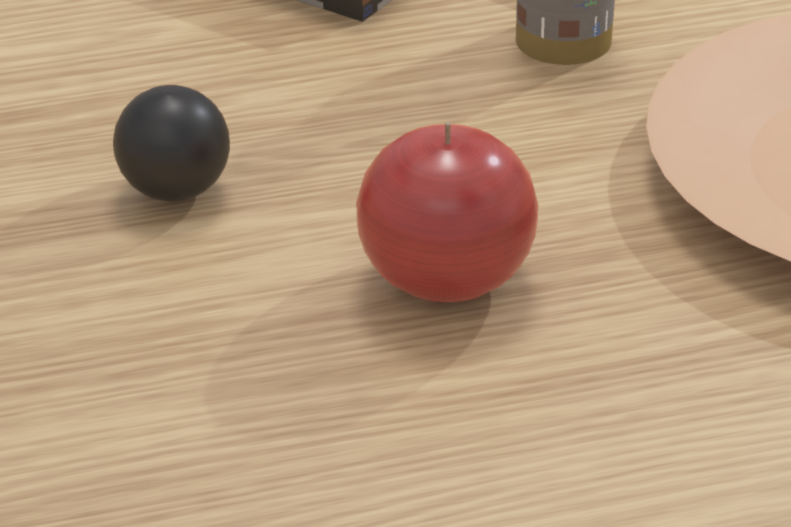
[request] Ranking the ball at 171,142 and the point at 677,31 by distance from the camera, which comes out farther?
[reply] point at 677,31
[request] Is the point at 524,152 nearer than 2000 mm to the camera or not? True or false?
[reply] True.
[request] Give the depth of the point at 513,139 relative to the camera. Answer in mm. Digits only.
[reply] 1039
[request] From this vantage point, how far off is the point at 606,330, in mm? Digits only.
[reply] 914
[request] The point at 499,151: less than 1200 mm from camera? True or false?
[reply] True.
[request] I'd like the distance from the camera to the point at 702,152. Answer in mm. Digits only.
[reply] 1005
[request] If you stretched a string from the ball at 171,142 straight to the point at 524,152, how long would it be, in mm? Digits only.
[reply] 185
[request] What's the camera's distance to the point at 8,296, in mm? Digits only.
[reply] 938
